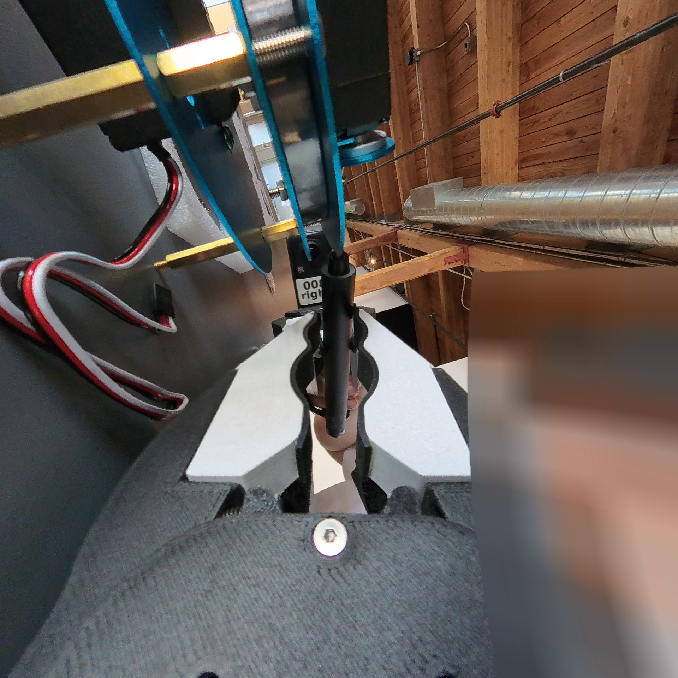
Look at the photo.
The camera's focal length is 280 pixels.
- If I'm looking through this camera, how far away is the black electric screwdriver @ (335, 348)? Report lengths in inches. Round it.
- Approximately 6 in.
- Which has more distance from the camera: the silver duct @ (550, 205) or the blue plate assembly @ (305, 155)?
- The silver duct.
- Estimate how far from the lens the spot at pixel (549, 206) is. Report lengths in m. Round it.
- Approximately 1.77 m.
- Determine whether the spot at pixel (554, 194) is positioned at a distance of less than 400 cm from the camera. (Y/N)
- Y.
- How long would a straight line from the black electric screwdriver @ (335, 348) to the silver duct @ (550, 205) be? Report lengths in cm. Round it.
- Approximately 225 cm.
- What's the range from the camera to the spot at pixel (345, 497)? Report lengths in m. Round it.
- Approximately 0.33 m.
